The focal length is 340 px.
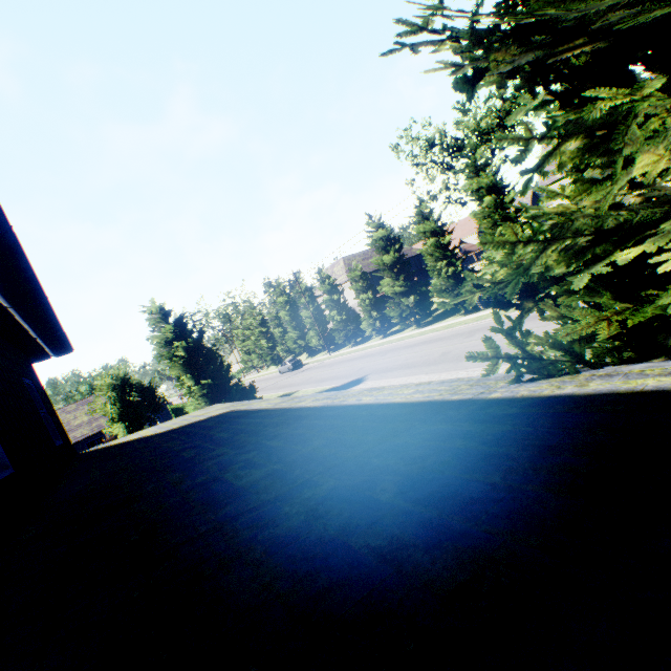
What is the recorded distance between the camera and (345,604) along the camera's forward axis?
3.69 feet

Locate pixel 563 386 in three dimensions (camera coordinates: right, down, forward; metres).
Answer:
(2.11, 0.47, 3.10)

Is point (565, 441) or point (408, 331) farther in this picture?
point (408, 331)

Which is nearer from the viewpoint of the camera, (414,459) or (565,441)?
(565,441)

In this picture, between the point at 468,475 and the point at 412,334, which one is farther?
the point at 412,334

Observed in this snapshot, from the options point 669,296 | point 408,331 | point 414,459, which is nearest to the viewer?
point 414,459

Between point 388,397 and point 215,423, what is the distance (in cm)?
478

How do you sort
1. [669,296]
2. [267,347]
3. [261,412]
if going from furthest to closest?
1. [267,347]
2. [261,412]
3. [669,296]

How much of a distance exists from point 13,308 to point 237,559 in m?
6.51

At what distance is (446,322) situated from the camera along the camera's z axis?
29.2 metres

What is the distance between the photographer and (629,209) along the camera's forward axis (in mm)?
3543

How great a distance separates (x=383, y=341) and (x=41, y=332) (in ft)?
97.4

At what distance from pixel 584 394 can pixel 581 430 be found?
85 centimetres

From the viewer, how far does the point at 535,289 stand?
433 cm

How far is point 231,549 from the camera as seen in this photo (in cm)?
170

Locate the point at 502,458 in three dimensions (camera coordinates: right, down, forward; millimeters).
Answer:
(956, 705, 1919)

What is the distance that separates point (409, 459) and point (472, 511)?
821mm

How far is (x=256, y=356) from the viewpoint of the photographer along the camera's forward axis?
63.7 meters

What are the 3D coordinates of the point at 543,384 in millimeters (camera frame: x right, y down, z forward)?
(2090, 490, 3369)

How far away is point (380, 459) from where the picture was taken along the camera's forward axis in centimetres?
244

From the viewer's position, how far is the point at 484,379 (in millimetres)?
4477

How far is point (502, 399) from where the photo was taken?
125 inches

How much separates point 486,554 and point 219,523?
1563mm
